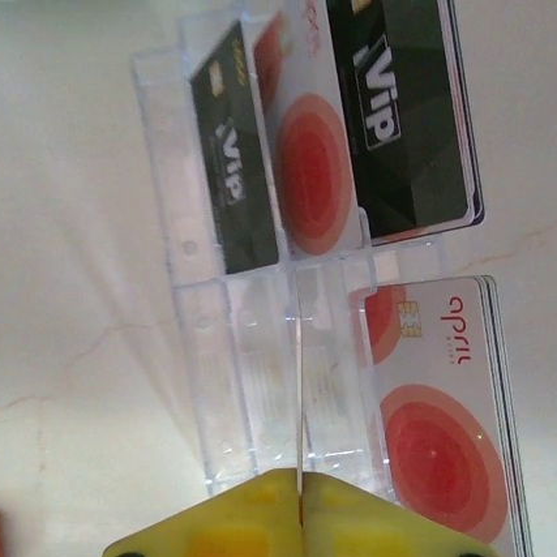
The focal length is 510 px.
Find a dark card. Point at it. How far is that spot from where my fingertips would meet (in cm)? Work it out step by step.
Where the fingertips would meet: at (301, 496), depth ~ 9.4 cm
Dark card: at (231, 144), depth ~ 19.8 cm
Forward = object depth - fingertip depth = 19.8 - 9.4 = 10.4 cm
Right of the fingertips ~ -2.5 cm
Down from the fingertips ~ -9.9 cm
Distance = sqrt(forward**2 + right**2 + down**2) = sqrt(10.4**2 + (-2.5)**2 + (-9.9)**2) = 14.6 cm
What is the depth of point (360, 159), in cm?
16.6
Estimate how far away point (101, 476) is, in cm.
25.4
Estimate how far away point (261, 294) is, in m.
0.248
